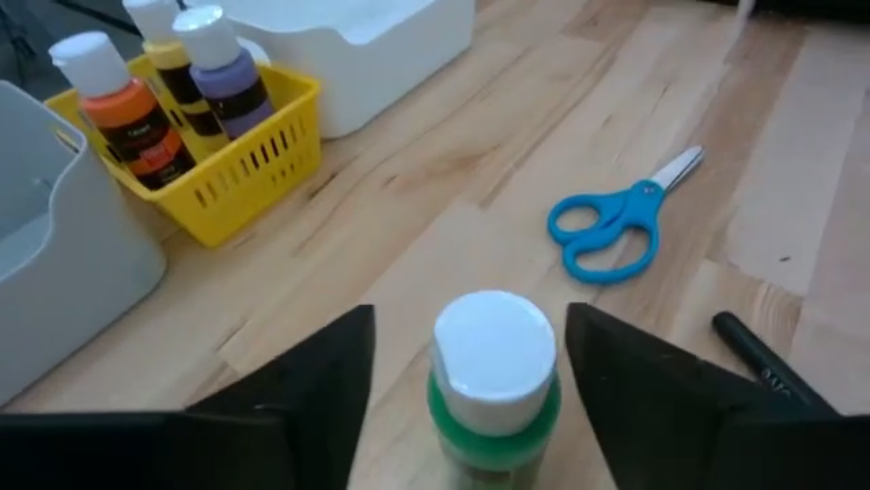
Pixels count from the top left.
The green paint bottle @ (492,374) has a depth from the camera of 0.09 m.
